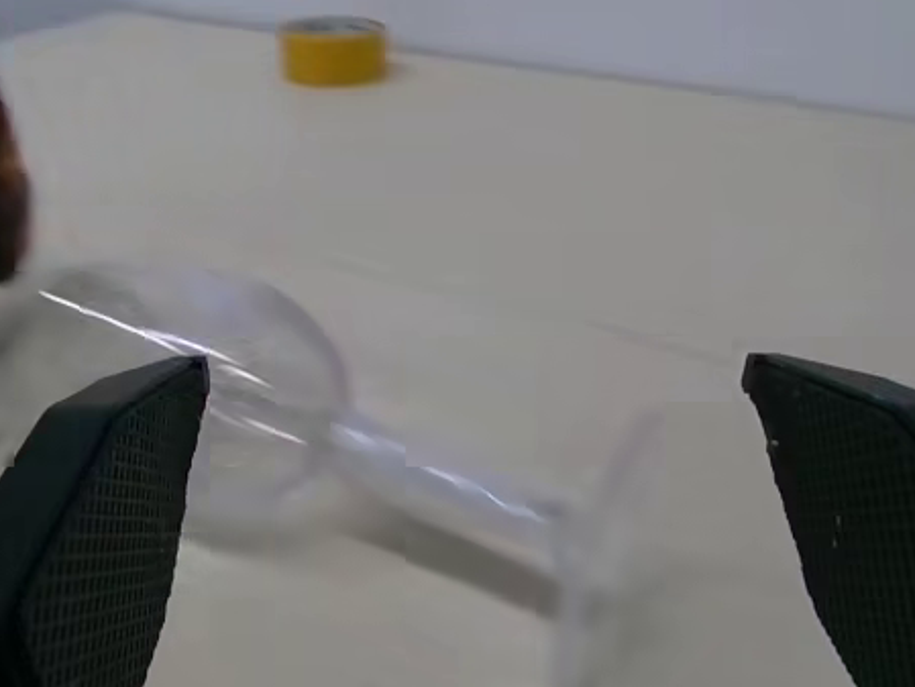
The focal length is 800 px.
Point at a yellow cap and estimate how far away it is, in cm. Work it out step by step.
Location: (335, 49)
Edges: (282, 51), (386, 51)
Apparent size = 386 - 282 = 104 px
Real size ~ 8.5 cm
Distance from the camera = focal length * real size / apparent size = 800 * 8.5 / 104 = 65.4 cm
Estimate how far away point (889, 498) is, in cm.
7.4
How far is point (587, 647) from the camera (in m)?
0.206
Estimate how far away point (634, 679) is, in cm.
19.6
